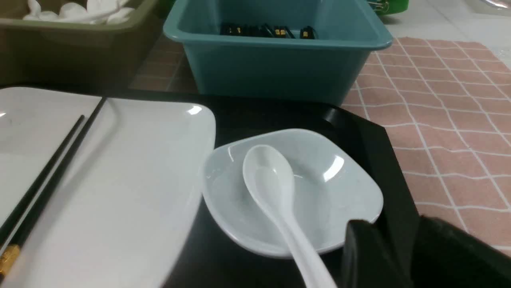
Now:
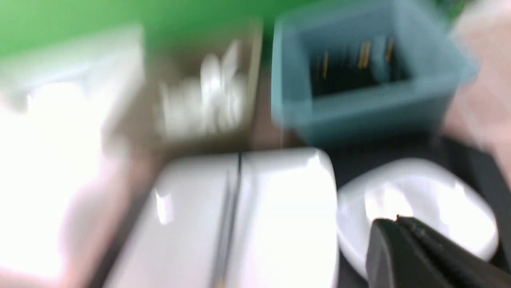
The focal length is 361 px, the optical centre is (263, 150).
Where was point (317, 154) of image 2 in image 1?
[201, 107]
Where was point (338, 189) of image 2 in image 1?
[216, 147]
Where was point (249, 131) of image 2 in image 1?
[125, 59]
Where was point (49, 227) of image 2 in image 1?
out of view
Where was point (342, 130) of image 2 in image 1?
[236, 86]
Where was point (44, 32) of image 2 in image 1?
out of view
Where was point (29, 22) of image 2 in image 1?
out of view
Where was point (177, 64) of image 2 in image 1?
out of view
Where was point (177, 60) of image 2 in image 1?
out of view
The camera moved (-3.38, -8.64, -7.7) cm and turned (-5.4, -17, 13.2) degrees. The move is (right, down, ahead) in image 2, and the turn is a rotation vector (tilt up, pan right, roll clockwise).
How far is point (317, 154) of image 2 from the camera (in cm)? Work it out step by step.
Same point in image 1: (201, 107)
Lens distortion: small
Without the rotation = (201, 107) rotated by (5.4, 17, -13.2) degrees = (296, 76)
Disparity in y = 76 - 154 = -78 px
Pixels from centre = 76 - 150 = -74 px
Depth = (focal length * move down - pixels from centre * move ahead) / disparity = (361 * (-8.64) - (-74) * (-7.7)) / (-78) = (-3119.04 - 569.8) / (-78) = -3688.84 / (-78) = 47.3 cm
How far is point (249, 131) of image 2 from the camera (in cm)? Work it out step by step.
Same point in image 1: (125, 59)
Lens distortion: small
Without the rotation = (125, 59) rotated by (5.4, 17, -13.2) degrees = (216, 51)
Disparity in y = 51 - 131 = -80 px
Pixels from centre = 51 - 150 = -99 px
Depth = (focal length * move down - pixels from centre * move ahead) / disparity = (361 * (-8.64) - (-99) * (-7.7)) / (-80) = (-3119.04 - 762.3) / (-80) = -3881.34 / (-80) = 48.5 cm
